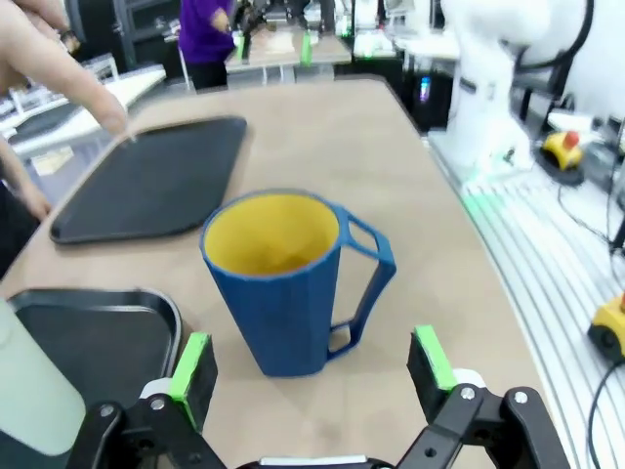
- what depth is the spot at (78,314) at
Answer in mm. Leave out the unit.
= 297
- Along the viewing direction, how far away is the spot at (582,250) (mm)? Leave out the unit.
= 510
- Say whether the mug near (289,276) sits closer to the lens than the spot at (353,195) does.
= yes
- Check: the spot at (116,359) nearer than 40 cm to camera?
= yes
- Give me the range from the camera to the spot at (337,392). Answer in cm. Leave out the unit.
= 23.7
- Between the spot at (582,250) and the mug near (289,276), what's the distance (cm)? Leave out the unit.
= 61.1
